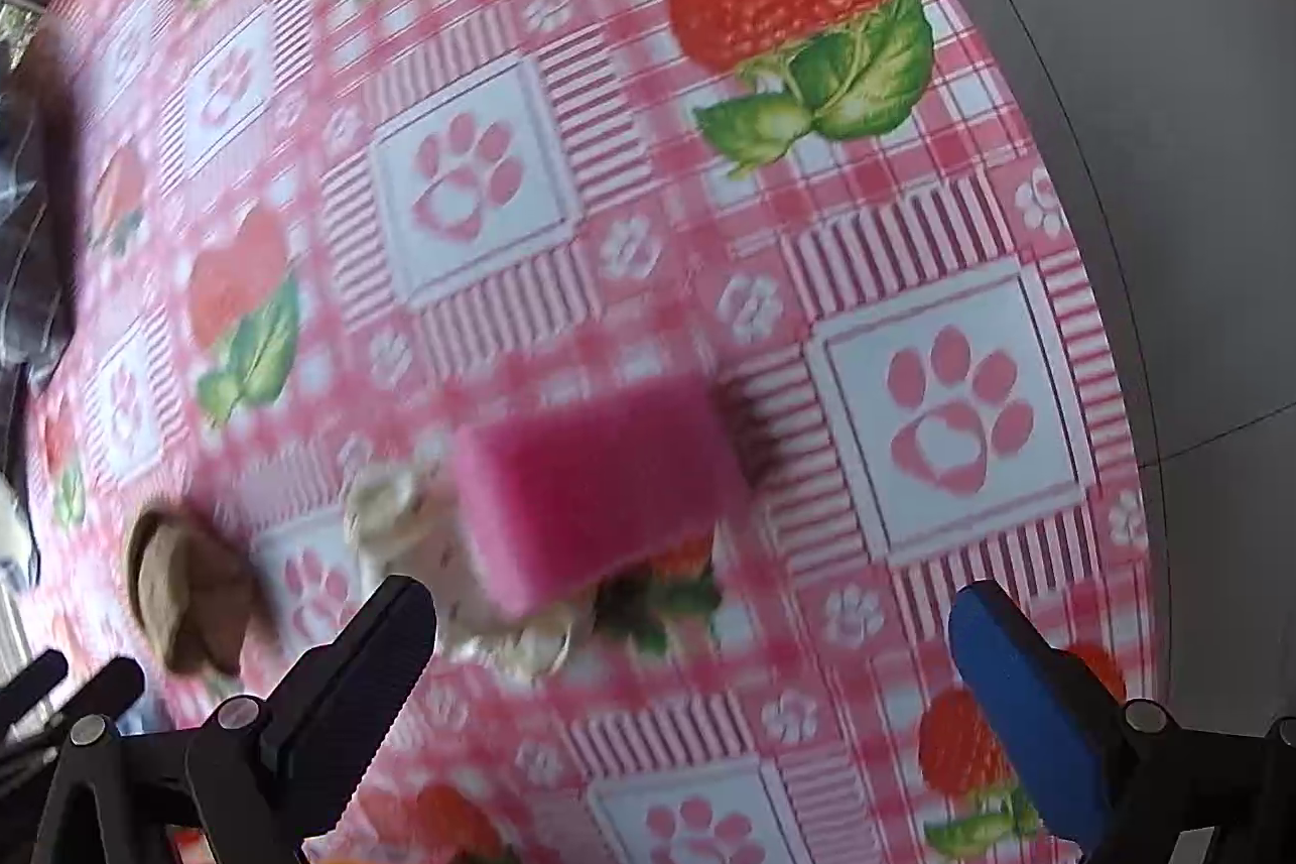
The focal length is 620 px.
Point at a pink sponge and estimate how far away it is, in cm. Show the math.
Location: (572, 494)
Edges: (565, 408), (626, 565)
Span in pixels = sqrt((626 - 565)^2 + (565 - 408)^2) = 168 px
True span ≈ 4.0 cm
Depth = focal length * true span / span in pixels = 620 * 4.0 / 168 = 14.8 cm
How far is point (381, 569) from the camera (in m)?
0.136
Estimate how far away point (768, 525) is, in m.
0.180
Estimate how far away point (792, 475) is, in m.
0.178
